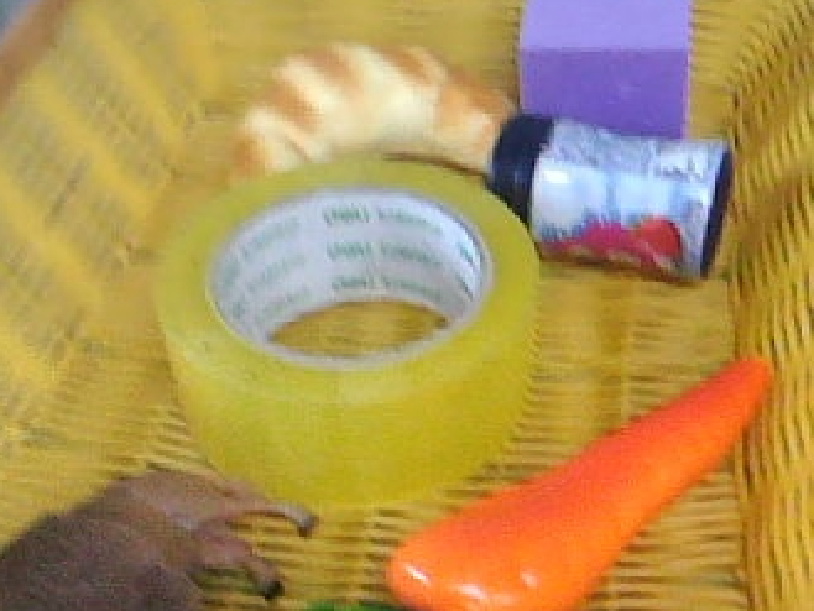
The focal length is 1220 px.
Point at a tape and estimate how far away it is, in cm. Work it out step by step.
Pixel: (379, 426)
Opposite edges: (163, 340), (534, 324)
Size in the image = sqrt((534 - 163)^2 + (340 - 324)^2) = 371 px
Real size ≈ 10.2 cm
Distance from the camera = focal length * real size / size in the image = 1220 * 10.2 / 371 = 33.5 cm
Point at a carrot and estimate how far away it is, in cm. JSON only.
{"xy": [528, 550], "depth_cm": 30.4}
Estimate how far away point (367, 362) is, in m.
0.33
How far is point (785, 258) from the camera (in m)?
0.40
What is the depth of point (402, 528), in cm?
35.2
